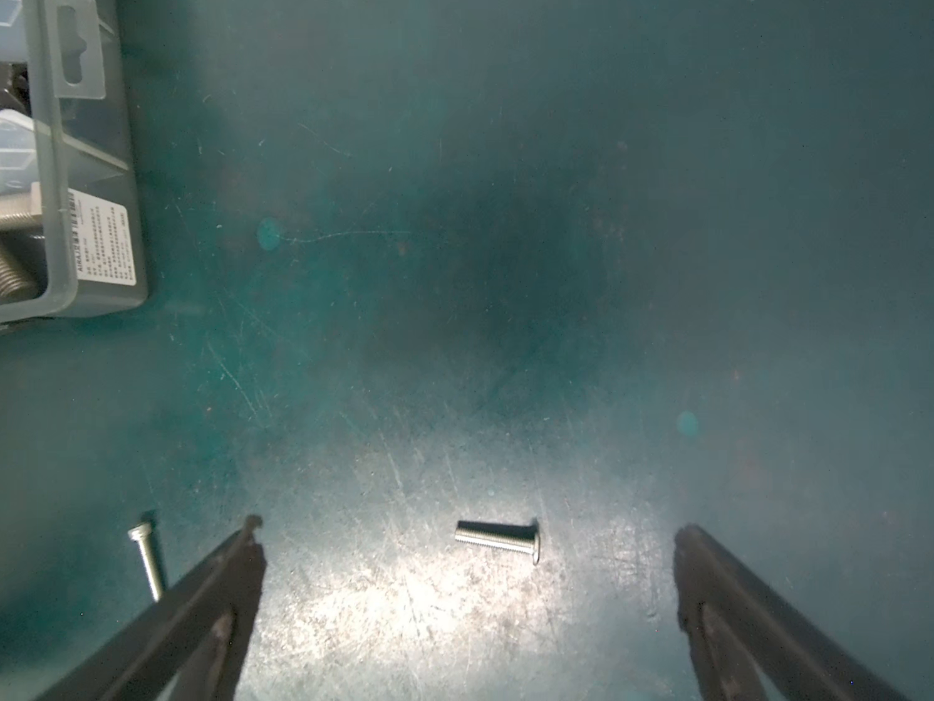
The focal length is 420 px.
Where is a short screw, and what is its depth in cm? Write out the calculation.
Location: (497, 538)
Opposite edges: (456, 540), (539, 547)
Size in pixels = √((539 − 456)² + (547 − 540)²) = 83 px
Actual size ≈ 3.6 cm
Depth = focal length × actual size / size in pixels = 420 × 3.6 / 83 = 18.2 cm
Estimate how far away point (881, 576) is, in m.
0.18
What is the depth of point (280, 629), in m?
0.20
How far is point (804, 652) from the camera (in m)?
0.06
